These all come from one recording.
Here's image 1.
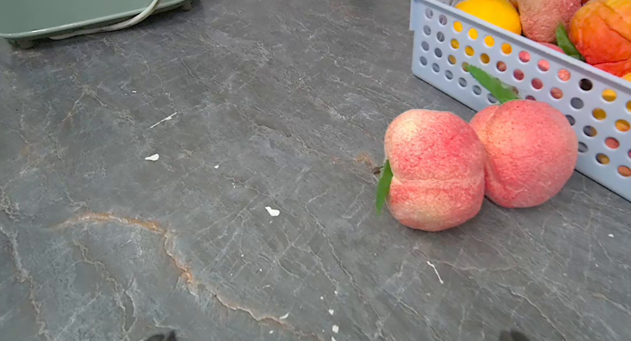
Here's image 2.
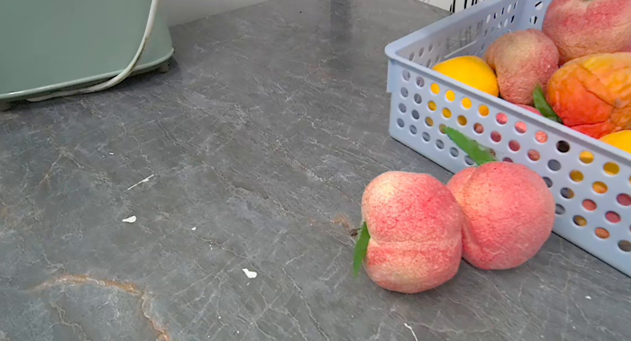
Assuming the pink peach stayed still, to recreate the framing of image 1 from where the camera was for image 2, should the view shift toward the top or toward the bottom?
Toward the bottom.
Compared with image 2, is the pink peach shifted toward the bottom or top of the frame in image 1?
Top.
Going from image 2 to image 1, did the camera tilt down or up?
Down.
